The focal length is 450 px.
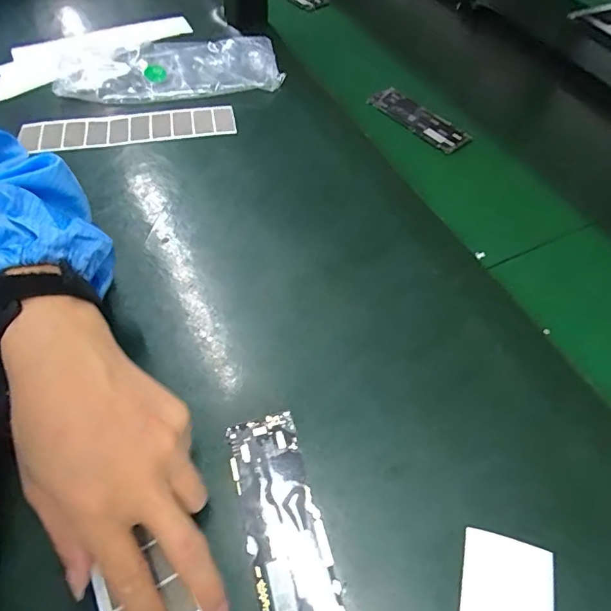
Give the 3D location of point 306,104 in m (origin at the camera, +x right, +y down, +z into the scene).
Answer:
(0.001, -0.222, 0.496)

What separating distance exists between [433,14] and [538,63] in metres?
0.237

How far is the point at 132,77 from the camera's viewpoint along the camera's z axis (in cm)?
50.0

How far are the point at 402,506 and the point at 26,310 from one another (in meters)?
0.237

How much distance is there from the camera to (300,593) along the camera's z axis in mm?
243

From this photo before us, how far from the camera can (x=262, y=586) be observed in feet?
0.804

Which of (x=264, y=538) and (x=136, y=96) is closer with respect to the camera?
(x=264, y=538)

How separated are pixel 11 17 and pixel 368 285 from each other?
0.683 metres

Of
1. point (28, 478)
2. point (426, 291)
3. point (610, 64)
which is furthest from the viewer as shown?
point (610, 64)

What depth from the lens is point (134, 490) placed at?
0.205m

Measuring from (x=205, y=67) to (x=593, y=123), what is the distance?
0.460 meters

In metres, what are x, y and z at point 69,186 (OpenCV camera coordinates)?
(-0.165, -0.083, 0.314)

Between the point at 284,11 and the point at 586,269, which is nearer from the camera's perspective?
the point at 586,269

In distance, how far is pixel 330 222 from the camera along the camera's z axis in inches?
16.15

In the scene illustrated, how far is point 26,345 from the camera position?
22.6 cm

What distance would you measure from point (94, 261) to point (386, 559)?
251mm

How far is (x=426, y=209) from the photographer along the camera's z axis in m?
0.416

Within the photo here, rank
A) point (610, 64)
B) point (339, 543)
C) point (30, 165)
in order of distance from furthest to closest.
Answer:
point (610, 64), point (30, 165), point (339, 543)

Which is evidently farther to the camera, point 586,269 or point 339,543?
point 586,269

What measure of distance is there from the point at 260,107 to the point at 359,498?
411 mm

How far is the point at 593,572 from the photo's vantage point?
0.252 metres

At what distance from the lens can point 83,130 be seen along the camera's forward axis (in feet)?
1.548

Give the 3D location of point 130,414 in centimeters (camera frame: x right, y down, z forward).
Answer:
(-8.7, 5.4, 22.3)
